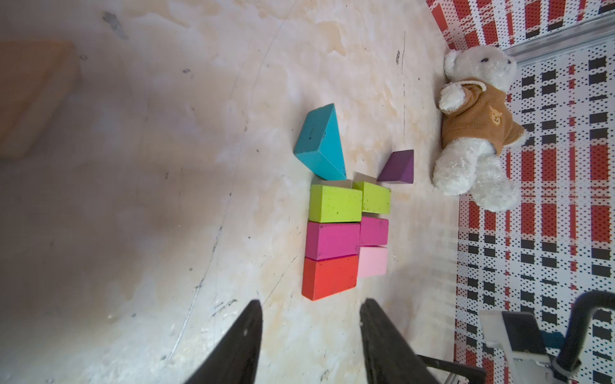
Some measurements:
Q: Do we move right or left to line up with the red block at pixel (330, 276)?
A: right
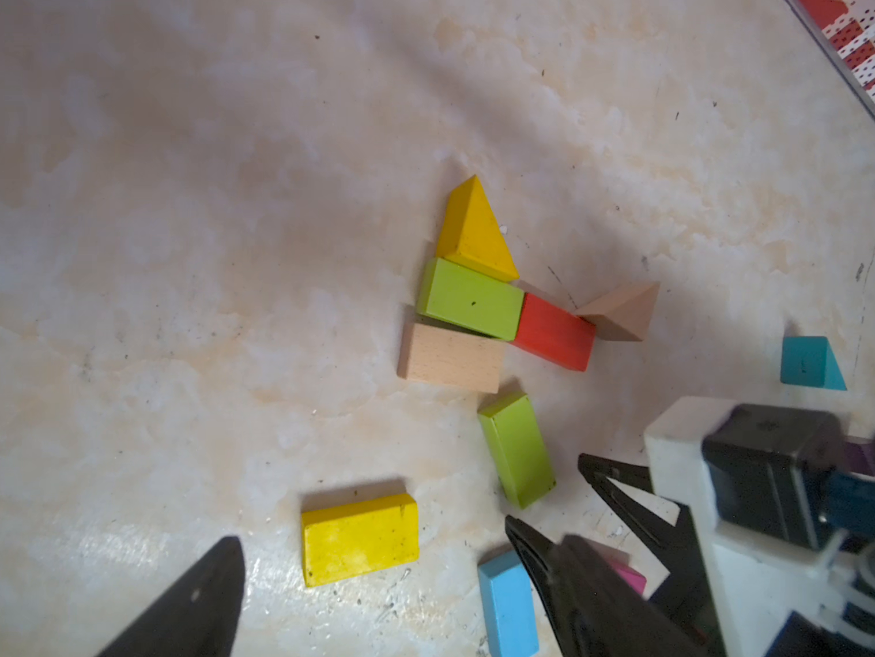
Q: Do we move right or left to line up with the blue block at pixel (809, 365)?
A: right
